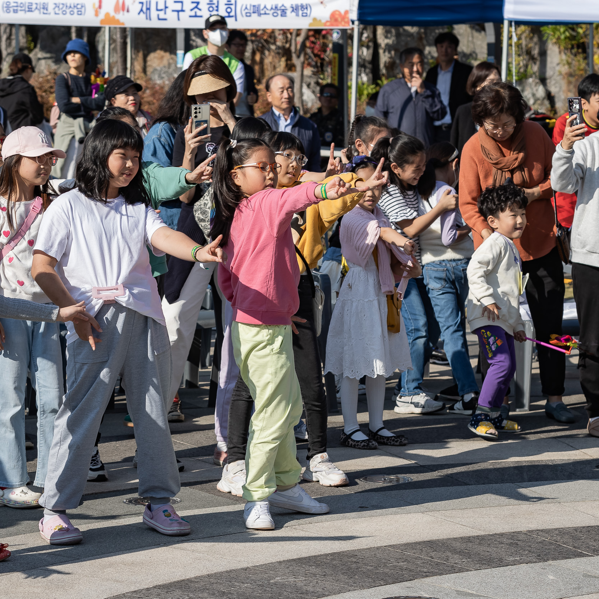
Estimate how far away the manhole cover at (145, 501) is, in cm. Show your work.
Opposite edges: (123, 501), (180, 501)
True size: about 29.5 cm
Size in pixels = 180 - 123 = 57 px
Focal length: about 2030 px
Depth = focal length * true size / size in pixels = 2030 * 29.5 / 57 = 1050.6 cm
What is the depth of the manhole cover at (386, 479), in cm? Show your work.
Opposite edges: (361, 478), (410, 481)
True size: about 27.8 cm
Size in pixels = sqrt((410 - 361)^2 + (481 - 478)^2) = 49 px
Depth = focal length * true size / size in pixels = 2030 * 27.8 / 49 = 1151.7 cm
